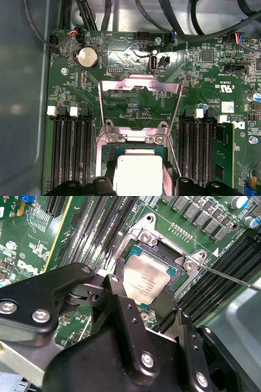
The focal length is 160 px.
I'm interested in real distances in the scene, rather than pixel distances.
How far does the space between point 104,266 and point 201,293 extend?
99 millimetres

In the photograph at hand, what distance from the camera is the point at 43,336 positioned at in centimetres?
5.8

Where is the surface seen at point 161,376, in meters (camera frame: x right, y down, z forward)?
(0.013, 0.034, 0.065)

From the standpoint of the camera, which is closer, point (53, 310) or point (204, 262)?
point (53, 310)

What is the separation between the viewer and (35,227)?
0.442 ft

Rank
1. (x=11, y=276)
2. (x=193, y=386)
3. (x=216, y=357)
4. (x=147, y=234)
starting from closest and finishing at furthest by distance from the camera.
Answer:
(x=193, y=386) → (x=216, y=357) → (x=147, y=234) → (x=11, y=276)

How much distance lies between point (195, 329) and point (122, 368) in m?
0.075

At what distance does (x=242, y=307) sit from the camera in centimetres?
15.9

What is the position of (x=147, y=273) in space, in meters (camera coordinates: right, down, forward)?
(0.016, -0.018, 0.142)

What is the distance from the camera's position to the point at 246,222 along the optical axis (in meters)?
0.125

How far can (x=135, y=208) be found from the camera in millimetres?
124

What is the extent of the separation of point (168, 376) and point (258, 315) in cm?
12.5

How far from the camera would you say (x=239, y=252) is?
0.458 feet

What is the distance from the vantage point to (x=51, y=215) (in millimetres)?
120

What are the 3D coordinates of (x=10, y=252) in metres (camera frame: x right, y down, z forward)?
(-0.109, -0.038, 0.147)

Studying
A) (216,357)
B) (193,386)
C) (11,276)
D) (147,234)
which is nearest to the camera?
(193,386)

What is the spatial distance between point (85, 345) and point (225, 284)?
14.6cm

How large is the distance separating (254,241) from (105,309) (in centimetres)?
13.3

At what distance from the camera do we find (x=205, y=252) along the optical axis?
140 mm

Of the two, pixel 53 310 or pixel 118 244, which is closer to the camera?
pixel 53 310

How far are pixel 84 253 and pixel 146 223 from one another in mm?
58

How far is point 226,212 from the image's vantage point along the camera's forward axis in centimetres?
12.4

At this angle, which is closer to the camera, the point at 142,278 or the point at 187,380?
the point at 187,380
